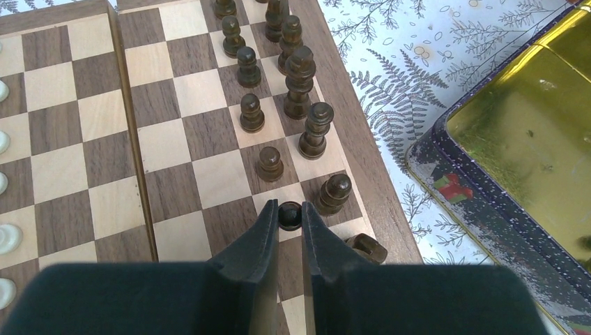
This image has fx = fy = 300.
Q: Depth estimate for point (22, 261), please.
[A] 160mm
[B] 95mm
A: [A]
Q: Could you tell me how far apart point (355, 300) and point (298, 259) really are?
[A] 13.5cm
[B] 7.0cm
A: [A]
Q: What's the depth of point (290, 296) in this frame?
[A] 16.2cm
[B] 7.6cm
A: [A]
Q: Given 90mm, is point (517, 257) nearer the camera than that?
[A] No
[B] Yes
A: [A]
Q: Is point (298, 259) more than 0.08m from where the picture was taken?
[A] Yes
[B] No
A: [A]
